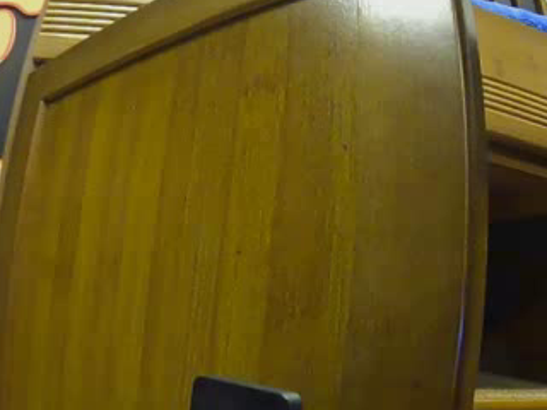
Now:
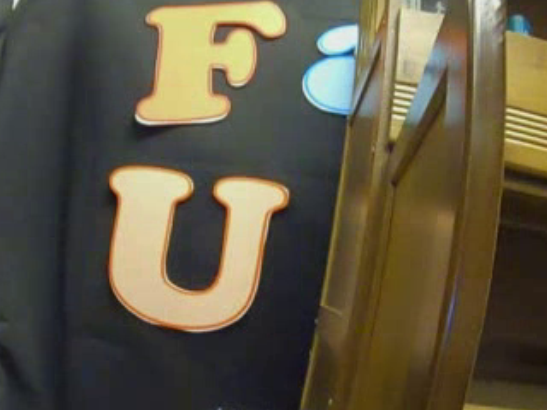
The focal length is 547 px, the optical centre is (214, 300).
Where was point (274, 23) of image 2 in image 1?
[36, 0]
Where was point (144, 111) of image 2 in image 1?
out of view
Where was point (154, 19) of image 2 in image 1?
out of view
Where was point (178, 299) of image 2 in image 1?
out of view
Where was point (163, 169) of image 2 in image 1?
out of view
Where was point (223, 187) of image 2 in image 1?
out of view
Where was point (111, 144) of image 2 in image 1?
out of view
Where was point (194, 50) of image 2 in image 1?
out of view
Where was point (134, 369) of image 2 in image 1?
out of view
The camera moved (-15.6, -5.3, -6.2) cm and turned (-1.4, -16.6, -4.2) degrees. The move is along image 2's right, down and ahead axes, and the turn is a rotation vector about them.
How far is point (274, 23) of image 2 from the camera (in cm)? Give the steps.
Match in image 1: (36, 0)
Lens distortion: too large to triangulate
Estimated depth ≈ 95.9 cm
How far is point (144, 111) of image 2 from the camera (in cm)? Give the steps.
Match in image 1: out of view, so can't triangulate
Estimated depth ≈ 100.1 cm
